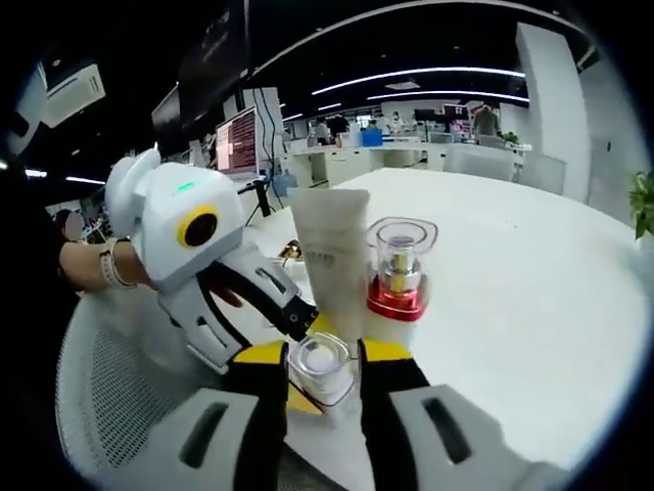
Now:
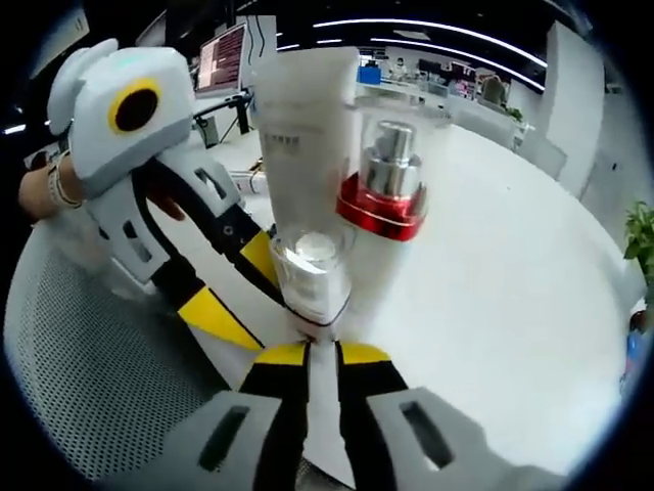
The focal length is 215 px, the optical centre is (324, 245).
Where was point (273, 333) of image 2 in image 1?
hidden
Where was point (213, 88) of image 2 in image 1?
[232, 171]
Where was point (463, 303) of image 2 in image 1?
[480, 348]
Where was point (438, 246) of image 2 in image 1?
[454, 303]
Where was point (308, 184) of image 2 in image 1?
[344, 287]
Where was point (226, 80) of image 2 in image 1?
[244, 164]
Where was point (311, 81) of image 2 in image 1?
[338, 215]
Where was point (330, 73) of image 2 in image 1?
[353, 208]
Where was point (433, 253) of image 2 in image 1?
[450, 311]
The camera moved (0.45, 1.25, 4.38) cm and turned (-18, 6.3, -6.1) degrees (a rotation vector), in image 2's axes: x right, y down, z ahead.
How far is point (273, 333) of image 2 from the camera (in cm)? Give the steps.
Match in image 1: hidden, so can't triangulate
Depth by eye: about 16.9 cm
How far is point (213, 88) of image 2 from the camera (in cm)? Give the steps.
Match in image 1: (232, 171)
Lens distortion: too large to triangulate
Depth by eye: about 50.4 cm
